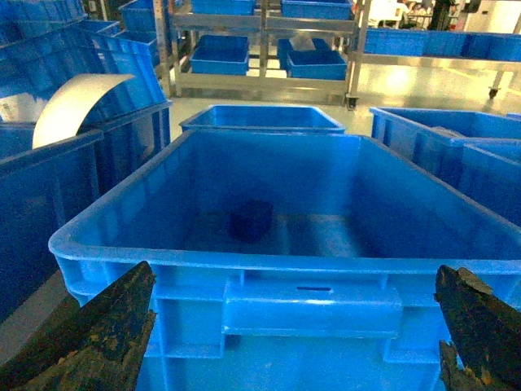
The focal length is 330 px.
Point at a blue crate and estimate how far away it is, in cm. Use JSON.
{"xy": [285, 118], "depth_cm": 97.4}
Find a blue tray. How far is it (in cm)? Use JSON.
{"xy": [375, 280], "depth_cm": 19.3}
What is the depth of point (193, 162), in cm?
54.8
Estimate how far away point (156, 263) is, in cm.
18.0
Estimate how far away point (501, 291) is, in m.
0.200
